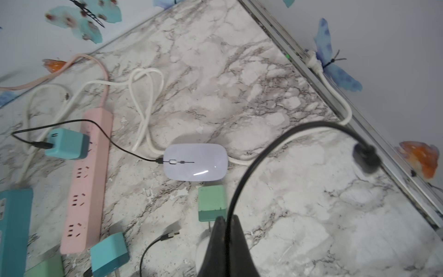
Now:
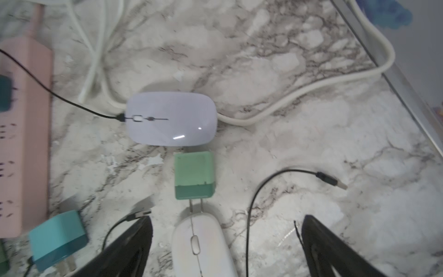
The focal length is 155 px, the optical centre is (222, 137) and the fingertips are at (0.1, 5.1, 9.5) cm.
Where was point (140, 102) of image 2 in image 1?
[175, 150]
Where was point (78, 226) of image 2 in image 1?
[123, 245]
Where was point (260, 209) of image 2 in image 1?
[262, 230]
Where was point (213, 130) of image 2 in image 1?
[225, 169]
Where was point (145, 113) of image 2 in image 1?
[178, 158]
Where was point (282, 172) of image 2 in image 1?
[278, 200]
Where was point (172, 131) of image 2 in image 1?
[195, 170]
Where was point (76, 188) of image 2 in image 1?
[122, 215]
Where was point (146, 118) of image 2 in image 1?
[179, 161]
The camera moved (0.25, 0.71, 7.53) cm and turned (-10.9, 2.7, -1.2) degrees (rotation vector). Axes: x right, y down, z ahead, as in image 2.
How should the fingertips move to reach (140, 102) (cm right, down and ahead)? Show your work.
Same point in image 1: (175, 150)
Lens distortion: small
With the camera's turn undone = (175, 150) rotated by (10.9, -2.7, 1.2) degrees = (167, 119)
Shift in x = 167 − 140 = 27 px
Pixels from centre = 167 − 222 = -55 px
Depth = (focal length × move right − pixels from centre × move ahead) / shift = (155 × 0.25 − (-55) × 7.53) / 27 = (38.75 − (-414.15)) / 27 = 452.9 / 27 = 16.8 cm
Right of the camera ≈ -8.9 cm
Down from the camera ≈ -3.6 cm
Offset = (right, down, depth) − fingertips = (-8.9, -3.6, 16.8) − (0.1, 5.1, 9.5) = (-9.0, -8.7, 7.3) cm
If I closed now, would that point be between the fingertips? no
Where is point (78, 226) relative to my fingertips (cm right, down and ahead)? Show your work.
Same point in image 1: (123, 245)
Lens distortion: small
With the camera's turn undone = (123, 245) rotated by (10.9, -2.7, 1.2) degrees = (122, 206)
Shift in x = 122 − 78 = 44 px
Pixels from centre = 122 − 222 = -100 px
Depth = (focal length × move right − pixels from centre × move ahead) / shift = (155 × 0.25 − (-100) × 7.53) / 44 = (38.75 − (-753)) / 44 = 791.75 / 44 = 18.0 cm
Right of the camera ≈ -16.8 cm
Down from the camera ≈ 9.6 cm
Offset = (right, down, depth) − fingertips = (-16.8, 9.6, 18.0) − (0.1, 5.1, 9.5) = (-16.9, 4.5, 8.5) cm
If I closed now, would that point be between the fingertips? no
